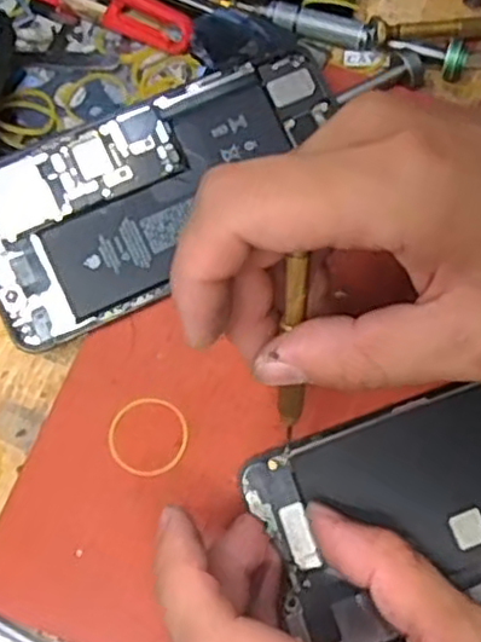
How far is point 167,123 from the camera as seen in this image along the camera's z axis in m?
0.32

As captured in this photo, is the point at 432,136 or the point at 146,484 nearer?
the point at 432,136

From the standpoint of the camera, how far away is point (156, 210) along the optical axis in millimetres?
313

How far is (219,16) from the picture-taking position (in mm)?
337

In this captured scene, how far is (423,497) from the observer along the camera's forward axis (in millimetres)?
288

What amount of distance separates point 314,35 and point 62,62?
115 mm

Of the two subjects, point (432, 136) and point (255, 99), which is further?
point (255, 99)

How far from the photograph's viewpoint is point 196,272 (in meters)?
0.20

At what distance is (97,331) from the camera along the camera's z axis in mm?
312

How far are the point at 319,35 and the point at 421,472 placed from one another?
7.83 inches

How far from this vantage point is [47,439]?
304mm

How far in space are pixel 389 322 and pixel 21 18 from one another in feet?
0.79

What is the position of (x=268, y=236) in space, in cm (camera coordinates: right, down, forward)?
(0.7, -2.1, 18.7)

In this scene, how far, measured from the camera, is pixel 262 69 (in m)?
0.32

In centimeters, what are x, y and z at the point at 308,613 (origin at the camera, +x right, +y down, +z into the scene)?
(2.4, 9.9, 27.8)

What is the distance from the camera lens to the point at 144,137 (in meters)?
0.32

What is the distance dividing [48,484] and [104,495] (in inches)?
0.83

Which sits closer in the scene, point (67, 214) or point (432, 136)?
point (432, 136)

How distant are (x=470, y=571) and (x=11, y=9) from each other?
308mm

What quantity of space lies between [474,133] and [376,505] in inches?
5.84

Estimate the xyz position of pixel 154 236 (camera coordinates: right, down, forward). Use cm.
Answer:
(-3.4, -3.4, 31.2)
